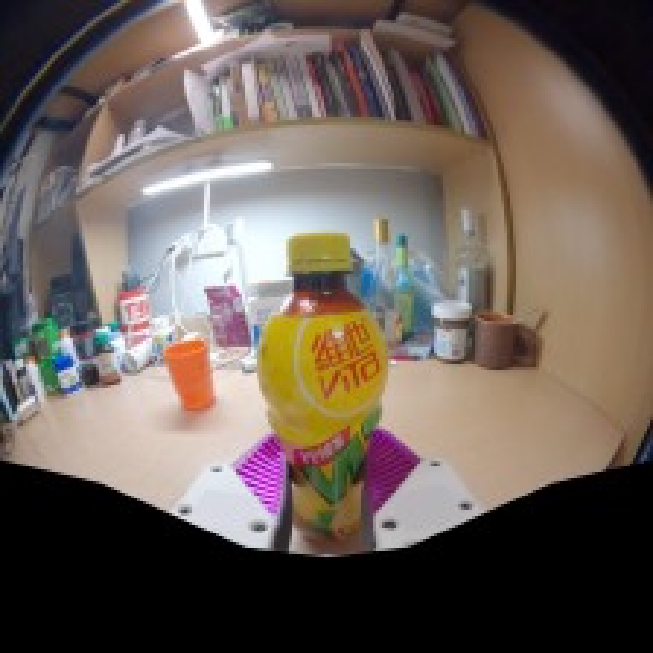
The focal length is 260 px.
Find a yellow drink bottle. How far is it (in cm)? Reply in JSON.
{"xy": [322, 362], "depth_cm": 8.5}
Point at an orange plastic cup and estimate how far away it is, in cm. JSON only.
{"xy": [188, 365], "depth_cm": 31.8}
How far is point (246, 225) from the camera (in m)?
0.720
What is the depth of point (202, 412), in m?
0.332
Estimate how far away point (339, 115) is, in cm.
37.9
